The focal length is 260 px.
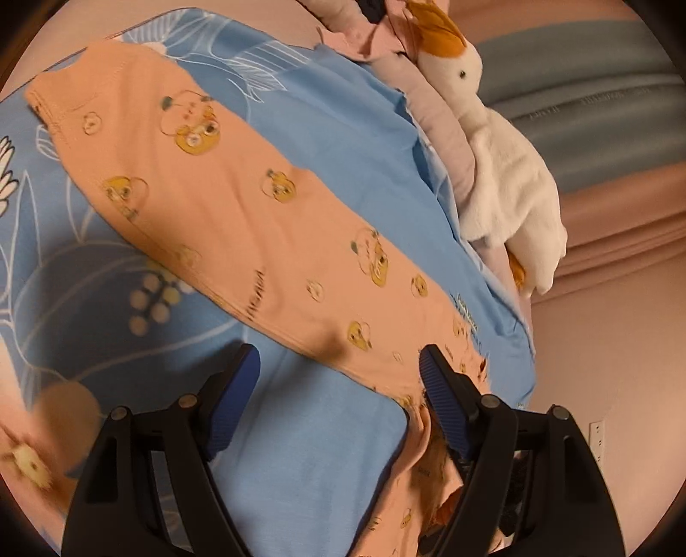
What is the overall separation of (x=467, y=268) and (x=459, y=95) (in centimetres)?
31.2

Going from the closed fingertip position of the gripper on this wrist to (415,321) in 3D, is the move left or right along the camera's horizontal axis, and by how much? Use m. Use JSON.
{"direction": "right", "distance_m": 0.068}

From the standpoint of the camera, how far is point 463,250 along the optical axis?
0.380 meters

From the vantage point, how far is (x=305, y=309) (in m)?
0.144

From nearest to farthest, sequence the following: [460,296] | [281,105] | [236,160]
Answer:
[236,160], [281,105], [460,296]

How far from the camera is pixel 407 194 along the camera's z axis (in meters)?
0.283

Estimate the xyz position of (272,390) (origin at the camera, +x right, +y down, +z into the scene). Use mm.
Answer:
(-33, 53, 118)

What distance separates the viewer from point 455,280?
0.344 metres

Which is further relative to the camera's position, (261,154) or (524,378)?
(524,378)

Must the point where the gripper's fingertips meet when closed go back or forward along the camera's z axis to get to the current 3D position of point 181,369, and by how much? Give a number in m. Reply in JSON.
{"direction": "back", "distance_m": 0.041}

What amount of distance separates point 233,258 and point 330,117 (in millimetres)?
175

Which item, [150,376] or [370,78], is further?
[370,78]

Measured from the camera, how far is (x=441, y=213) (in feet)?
1.150

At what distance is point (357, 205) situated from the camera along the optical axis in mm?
209

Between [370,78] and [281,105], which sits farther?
[370,78]

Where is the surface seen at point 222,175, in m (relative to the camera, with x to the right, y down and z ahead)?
(-0.062, -0.056, 0.120)

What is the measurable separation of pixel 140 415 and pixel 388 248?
0.686ft

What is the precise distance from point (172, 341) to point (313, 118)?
19.6 centimetres

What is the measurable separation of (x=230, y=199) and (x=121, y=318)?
8.0 centimetres

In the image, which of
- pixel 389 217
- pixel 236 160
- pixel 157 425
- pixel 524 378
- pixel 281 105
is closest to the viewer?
pixel 157 425

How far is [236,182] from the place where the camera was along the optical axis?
127 mm

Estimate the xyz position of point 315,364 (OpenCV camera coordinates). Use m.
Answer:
(-0.014, 0.046, 0.141)

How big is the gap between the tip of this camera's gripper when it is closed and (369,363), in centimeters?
5.2

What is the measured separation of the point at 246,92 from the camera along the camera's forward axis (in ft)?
0.468

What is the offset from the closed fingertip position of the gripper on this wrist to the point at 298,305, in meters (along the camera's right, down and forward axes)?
(-0.023, -0.022, 0.010)

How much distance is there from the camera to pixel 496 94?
707 mm

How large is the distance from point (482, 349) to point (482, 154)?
35.4cm
